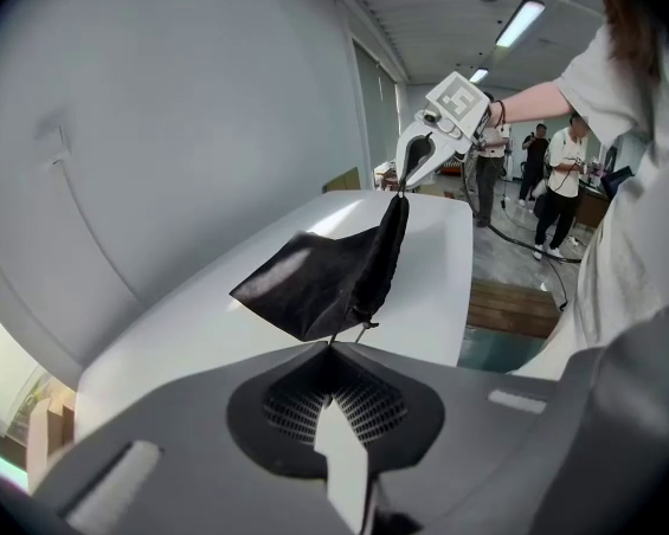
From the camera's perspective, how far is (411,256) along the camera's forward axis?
350 millimetres

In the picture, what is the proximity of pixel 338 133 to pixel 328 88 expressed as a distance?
33.4 cm

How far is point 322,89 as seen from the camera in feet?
2.71

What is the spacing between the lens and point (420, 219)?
18.12 inches

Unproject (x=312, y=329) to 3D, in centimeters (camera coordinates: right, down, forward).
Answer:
(-3.3, 9.2, 25.6)

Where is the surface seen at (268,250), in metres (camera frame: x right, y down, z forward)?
(-0.181, -0.046, 0.464)

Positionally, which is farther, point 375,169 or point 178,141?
point 375,169

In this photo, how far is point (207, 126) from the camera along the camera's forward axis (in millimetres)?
405

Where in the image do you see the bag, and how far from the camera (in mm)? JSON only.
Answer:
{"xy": [339, 272], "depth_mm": 343}

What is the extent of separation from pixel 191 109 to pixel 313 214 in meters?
0.56

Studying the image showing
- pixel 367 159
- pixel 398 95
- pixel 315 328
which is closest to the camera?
pixel 315 328

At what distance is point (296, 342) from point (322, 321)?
49 mm

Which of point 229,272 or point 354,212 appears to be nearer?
point 229,272

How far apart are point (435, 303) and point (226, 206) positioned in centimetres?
68.8

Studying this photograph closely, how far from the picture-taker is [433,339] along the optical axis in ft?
0.72

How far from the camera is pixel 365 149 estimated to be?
1520mm

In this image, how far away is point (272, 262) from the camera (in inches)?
15.83

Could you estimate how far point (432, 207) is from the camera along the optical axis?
51.0 cm
